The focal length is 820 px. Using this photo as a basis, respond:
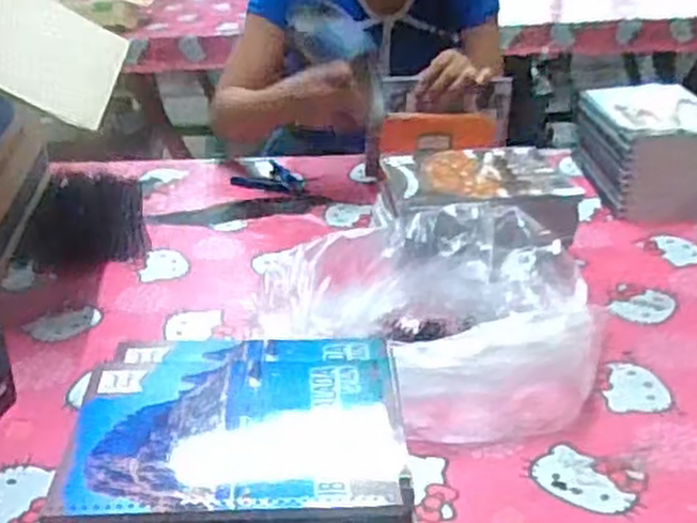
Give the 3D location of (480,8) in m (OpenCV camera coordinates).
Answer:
(0.228, -0.440, 1.445)

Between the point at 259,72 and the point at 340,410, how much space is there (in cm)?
91.9

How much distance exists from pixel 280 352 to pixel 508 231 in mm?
357

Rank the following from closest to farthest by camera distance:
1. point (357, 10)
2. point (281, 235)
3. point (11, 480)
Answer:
1. point (11, 480)
2. point (281, 235)
3. point (357, 10)

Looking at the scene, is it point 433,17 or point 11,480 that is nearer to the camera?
point 11,480

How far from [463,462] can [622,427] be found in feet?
0.499

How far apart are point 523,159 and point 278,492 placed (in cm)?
68.8

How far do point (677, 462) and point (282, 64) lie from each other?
35.05 inches

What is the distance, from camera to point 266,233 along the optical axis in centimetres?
108.9

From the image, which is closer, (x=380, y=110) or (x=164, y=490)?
(x=164, y=490)

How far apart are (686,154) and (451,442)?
61.0 cm

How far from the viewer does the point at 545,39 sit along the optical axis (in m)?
2.373

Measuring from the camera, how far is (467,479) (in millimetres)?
687

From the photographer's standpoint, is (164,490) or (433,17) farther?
(433,17)

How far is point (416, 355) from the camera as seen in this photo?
0.710m

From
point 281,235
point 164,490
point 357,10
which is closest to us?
point 164,490

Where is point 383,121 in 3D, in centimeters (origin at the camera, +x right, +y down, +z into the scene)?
(4.9, -20.1, 118.3)

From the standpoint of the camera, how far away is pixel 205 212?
3.909 ft

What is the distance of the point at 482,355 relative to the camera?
0.714m

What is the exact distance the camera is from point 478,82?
3.902 feet

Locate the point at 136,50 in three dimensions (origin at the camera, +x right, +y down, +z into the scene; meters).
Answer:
(-0.593, -0.590, 2.252)

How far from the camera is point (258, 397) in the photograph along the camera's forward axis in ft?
1.769

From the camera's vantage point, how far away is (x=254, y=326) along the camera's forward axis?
2.594 feet
